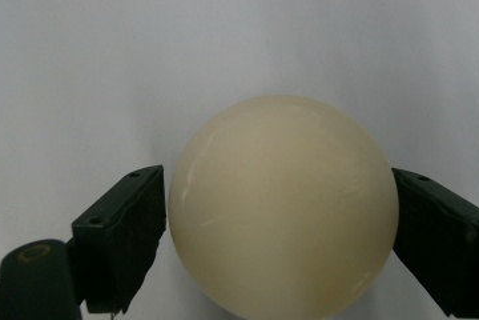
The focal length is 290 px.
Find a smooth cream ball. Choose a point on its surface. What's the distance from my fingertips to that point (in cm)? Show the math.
Where the fingertips would meet: at (267, 176), depth ≈ 11.2 cm
Smooth cream ball: at (282, 202), depth ≈ 7.5 cm
Ahead = object depth - fingertip depth = 7.5 - 11.2 = -3.7 cm
Right of the fingertips ≈ 0.1 cm
Down from the fingertips ≈ 0.4 cm
Total distance = sqrt(ahead^2 + right^2 + down^2) = sqrt((-3.7)^2 + 0.1^2 + 0.4^2) = 3.7 cm
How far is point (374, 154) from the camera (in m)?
0.073
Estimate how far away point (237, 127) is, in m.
0.080
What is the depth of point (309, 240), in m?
0.075
